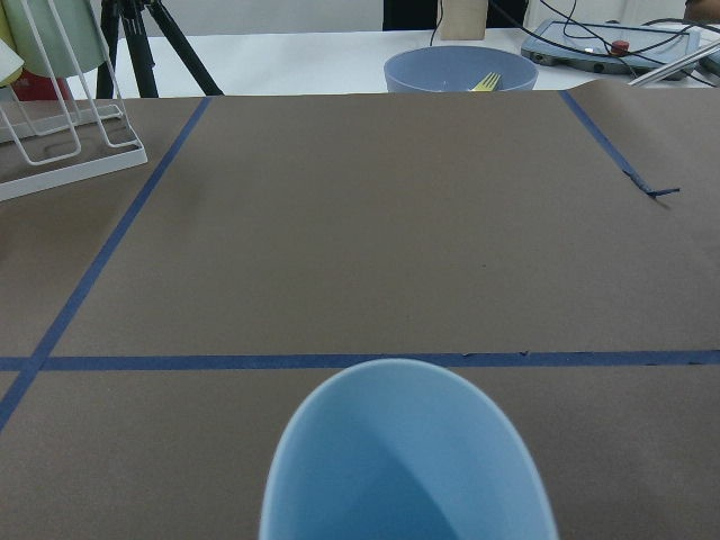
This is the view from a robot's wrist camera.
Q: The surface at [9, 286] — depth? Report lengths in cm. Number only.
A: 34.0
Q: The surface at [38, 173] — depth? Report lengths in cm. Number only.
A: 44.9
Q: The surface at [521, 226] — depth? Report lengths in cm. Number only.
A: 37.8
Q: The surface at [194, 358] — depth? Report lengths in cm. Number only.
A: 28.8
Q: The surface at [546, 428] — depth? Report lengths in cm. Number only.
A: 24.8
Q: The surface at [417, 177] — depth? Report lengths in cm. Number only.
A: 43.6
